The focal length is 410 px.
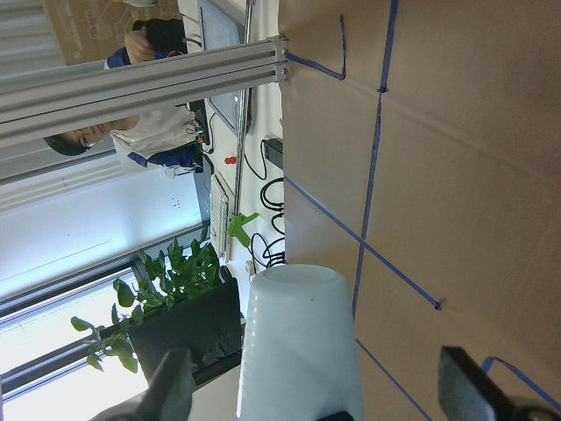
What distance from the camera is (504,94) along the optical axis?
375mm

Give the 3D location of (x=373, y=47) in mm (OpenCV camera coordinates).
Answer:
(111, -197, 494)

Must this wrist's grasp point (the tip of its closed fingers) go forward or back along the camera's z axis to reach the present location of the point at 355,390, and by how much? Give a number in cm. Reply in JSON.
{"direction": "forward", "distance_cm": 6.9}

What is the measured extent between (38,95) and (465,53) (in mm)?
477

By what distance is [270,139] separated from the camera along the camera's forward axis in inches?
37.39

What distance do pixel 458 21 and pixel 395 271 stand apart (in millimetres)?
351

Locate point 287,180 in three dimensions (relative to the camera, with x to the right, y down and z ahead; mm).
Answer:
(9, -60, 812)

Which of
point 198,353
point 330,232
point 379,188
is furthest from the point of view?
point 198,353

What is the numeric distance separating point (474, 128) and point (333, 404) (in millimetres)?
318

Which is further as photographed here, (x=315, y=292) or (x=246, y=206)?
(x=246, y=206)

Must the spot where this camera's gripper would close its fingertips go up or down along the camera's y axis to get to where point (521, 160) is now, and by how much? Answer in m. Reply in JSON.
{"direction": "up", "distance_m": 0.104}

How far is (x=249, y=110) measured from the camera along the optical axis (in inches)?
39.28

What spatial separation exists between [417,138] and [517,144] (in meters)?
0.122

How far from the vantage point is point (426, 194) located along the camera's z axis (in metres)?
0.503

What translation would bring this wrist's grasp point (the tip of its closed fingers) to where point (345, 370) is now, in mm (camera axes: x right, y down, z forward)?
(23, 31, 66)

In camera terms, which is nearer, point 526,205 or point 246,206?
point 526,205

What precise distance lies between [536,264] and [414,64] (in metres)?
0.246

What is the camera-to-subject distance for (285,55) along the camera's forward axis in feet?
2.099

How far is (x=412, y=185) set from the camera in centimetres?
51.9

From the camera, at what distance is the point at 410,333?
2.079 ft

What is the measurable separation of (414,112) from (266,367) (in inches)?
14.22

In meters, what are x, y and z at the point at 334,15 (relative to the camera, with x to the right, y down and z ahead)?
(0.068, -0.255, 0.532)

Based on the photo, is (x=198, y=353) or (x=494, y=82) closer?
(x=494, y=82)

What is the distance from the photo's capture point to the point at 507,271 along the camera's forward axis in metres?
0.440

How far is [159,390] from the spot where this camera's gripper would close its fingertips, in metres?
0.064

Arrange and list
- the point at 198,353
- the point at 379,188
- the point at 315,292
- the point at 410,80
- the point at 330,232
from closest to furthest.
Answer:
1. the point at 315,292
2. the point at 410,80
3. the point at 379,188
4. the point at 330,232
5. the point at 198,353

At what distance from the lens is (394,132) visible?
0.514 m
